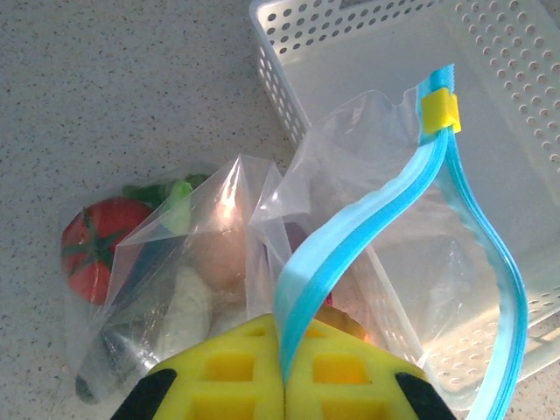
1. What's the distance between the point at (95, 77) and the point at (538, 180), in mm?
Somewhere around 466 mm.
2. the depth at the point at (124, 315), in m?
The depth is 0.287 m.
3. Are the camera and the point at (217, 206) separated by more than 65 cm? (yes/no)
No
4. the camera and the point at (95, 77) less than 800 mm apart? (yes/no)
Yes
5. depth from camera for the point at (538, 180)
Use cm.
I'd say 35.4 cm.
